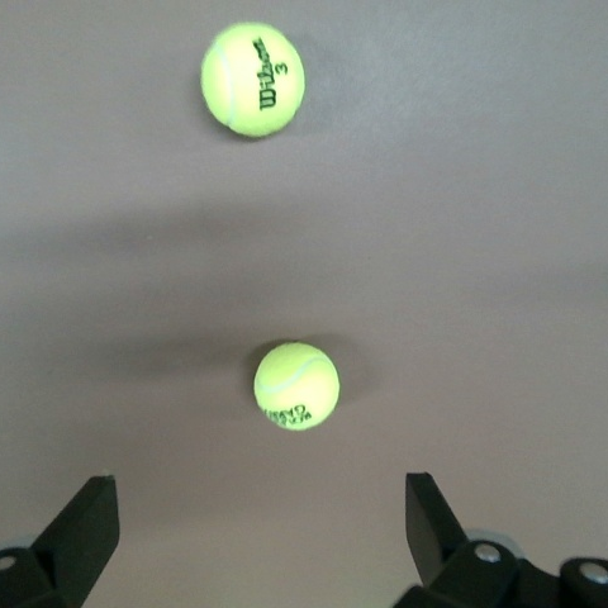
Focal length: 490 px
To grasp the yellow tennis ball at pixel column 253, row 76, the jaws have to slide left.
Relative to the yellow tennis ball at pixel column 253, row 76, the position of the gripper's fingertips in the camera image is lower.
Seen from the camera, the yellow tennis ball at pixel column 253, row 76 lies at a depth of 29.8 centimeters.
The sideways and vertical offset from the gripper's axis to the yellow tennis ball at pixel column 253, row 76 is 1.2 centimeters left and 18.3 centimeters up.
